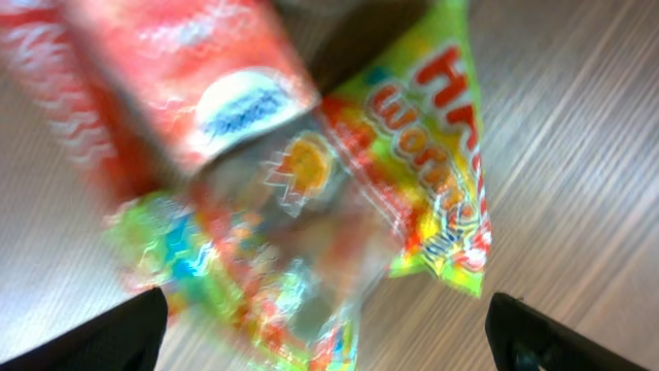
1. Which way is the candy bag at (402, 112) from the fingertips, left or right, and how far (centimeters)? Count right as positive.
2.9
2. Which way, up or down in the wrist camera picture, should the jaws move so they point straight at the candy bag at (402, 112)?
up
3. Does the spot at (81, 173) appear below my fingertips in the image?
no
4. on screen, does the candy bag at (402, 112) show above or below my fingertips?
above
